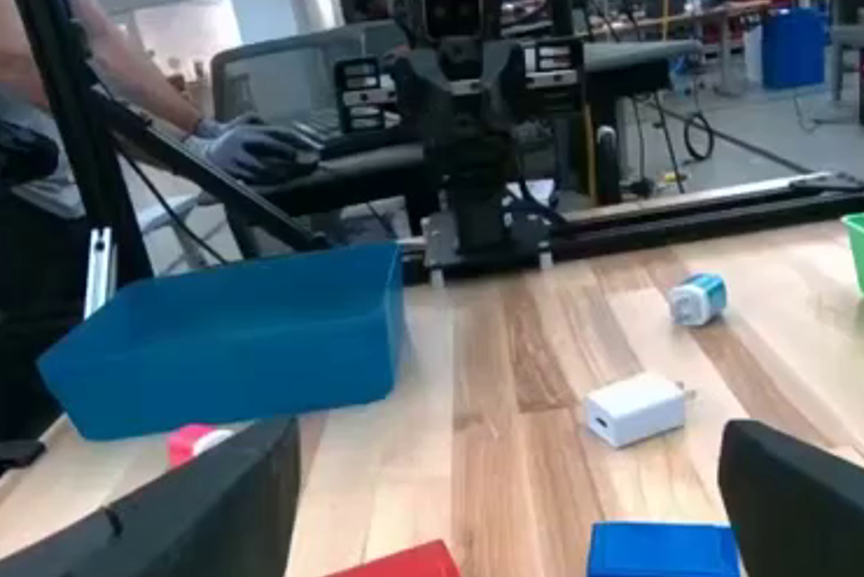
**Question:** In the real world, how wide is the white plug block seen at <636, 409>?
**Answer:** 0.034 meters.

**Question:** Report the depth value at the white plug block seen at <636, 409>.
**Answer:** 0.428 meters.

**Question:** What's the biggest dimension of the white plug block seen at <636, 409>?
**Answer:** 0.057 meters.

